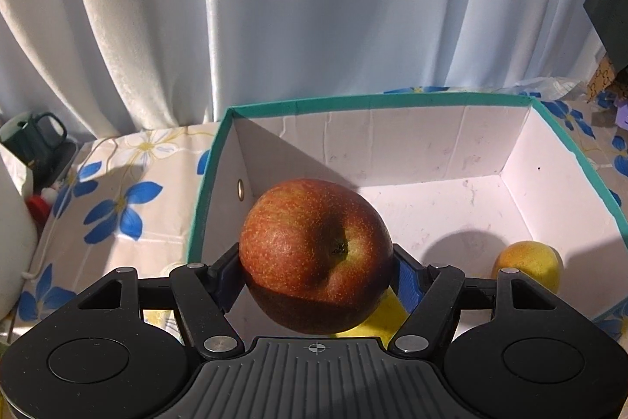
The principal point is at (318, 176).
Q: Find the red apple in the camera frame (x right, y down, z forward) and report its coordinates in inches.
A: 0.0, 1.1, 4.2
